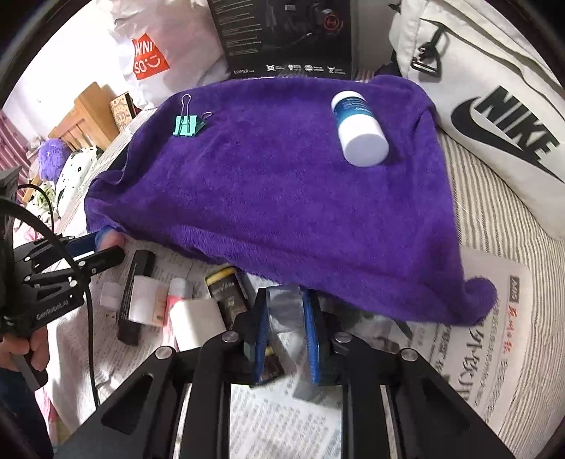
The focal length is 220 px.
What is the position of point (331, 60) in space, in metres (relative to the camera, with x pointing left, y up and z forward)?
(-0.065, 0.260, 0.230)

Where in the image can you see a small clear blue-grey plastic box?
(284,309)

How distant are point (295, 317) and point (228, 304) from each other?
0.142 ft

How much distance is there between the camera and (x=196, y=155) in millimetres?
204

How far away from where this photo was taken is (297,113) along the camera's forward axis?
0.21 meters

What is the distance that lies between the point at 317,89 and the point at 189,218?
18.8 cm

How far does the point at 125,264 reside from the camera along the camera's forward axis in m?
0.16

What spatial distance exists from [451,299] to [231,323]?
0.393 ft

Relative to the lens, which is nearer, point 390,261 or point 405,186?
point 390,261

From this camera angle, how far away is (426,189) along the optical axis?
12.6 cm

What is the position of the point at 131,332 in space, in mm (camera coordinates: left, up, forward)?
(117, -70, 122)

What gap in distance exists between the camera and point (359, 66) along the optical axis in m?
0.28

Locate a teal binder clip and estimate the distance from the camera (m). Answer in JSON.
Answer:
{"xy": [186, 125], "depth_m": 0.218}

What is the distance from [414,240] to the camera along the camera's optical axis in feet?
0.41

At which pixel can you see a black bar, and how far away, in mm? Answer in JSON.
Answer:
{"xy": [129, 334], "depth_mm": 121}

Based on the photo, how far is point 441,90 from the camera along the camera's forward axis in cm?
13.7

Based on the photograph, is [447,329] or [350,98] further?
[350,98]

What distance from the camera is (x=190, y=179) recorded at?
0.616 ft

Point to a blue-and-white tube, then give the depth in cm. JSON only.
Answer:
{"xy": [360, 128], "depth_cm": 13.8}

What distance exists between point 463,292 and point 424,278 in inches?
0.91

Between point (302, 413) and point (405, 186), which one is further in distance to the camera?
point (405, 186)
